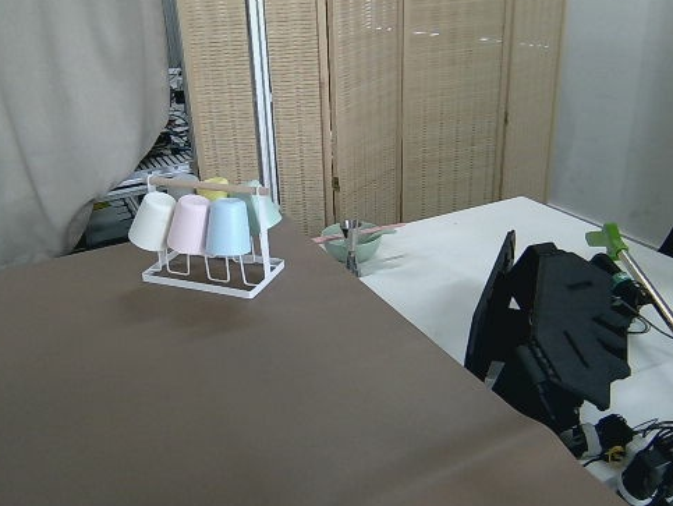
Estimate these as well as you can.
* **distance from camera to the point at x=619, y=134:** 283 cm
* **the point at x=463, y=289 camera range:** 128 cm
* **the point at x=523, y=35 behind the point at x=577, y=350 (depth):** 142 cm
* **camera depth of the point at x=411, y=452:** 73 cm
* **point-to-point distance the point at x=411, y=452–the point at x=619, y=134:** 249 cm
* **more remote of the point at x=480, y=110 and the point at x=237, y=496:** The point at x=480, y=110
